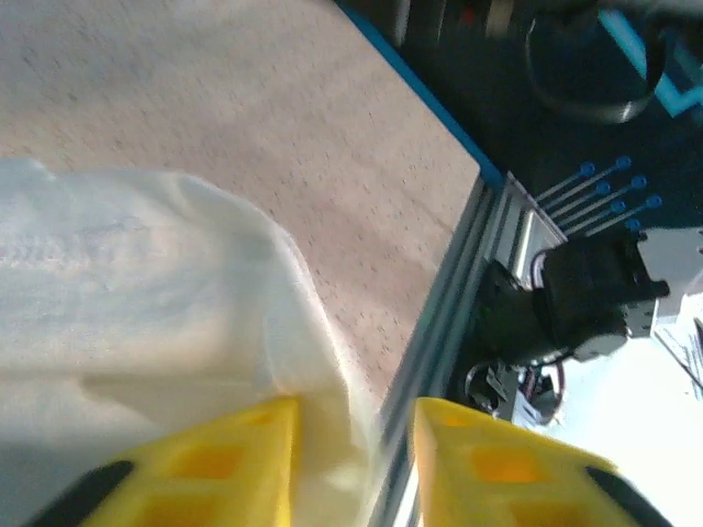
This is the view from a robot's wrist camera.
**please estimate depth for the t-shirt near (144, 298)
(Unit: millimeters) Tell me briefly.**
The distance between the lens and the t-shirt near (144, 298) is 218 millimeters.

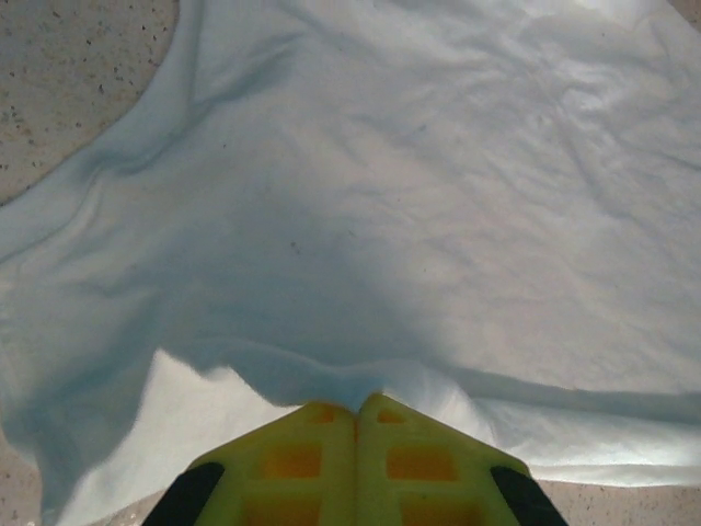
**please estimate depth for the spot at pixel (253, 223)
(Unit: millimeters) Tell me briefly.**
The distance between the lens and the spot at pixel (253, 223) is 233 millimeters.

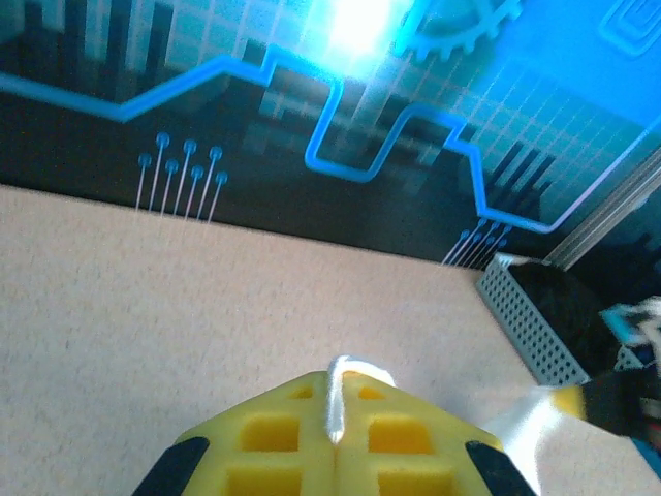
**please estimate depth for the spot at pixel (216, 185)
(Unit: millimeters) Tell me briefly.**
The distance between the lens and the spot at pixel (216, 185) is 625 millimeters.

